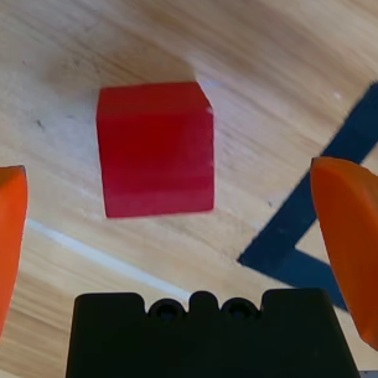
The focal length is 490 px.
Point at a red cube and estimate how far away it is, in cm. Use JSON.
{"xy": [155, 150], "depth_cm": 16.9}
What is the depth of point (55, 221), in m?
0.225
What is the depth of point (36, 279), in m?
0.238
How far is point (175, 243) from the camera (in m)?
0.232
